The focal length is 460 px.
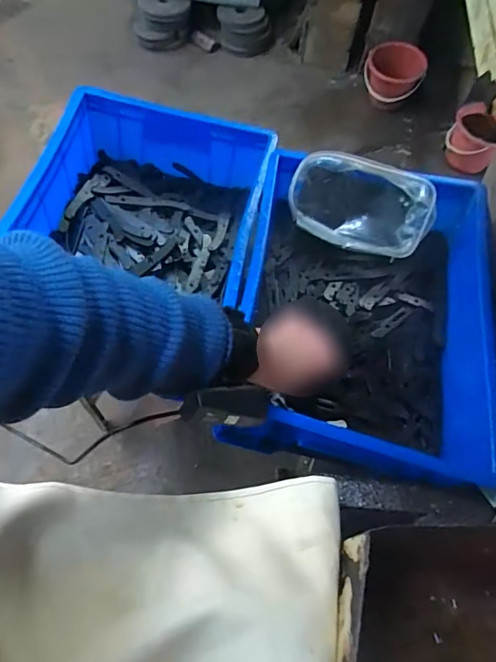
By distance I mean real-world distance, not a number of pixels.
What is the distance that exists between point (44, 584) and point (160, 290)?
222 mm

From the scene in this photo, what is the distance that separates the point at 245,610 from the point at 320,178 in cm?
52.9

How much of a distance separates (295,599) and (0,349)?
270 millimetres

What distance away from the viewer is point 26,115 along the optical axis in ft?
5.882

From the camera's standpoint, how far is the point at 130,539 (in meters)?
0.372

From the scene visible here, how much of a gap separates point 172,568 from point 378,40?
2.198m

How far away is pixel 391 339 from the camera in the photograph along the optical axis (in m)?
0.634

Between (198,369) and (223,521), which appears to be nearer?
(198,369)

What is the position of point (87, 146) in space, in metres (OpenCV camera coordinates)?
(-0.253, -0.290, 0.729)

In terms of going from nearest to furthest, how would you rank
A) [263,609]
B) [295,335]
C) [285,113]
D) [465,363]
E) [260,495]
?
1. [263,609]
2. [260,495]
3. [295,335]
4. [465,363]
5. [285,113]

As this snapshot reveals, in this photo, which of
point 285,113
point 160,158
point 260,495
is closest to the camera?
point 260,495

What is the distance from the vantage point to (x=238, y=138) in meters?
0.717

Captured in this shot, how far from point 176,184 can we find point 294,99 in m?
1.426

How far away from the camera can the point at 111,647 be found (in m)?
0.304

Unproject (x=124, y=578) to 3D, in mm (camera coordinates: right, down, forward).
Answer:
(-91, 183, 343)

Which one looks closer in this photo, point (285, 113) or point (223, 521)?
point (223, 521)

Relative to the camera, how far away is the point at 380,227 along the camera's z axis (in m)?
0.644

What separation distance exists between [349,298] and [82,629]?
492 millimetres

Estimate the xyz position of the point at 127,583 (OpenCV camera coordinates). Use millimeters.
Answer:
(-89, 186, 341)

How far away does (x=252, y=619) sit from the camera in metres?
0.324

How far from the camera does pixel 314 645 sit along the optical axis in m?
0.334

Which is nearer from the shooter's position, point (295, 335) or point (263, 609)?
point (263, 609)

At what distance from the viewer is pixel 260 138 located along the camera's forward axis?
0.713m
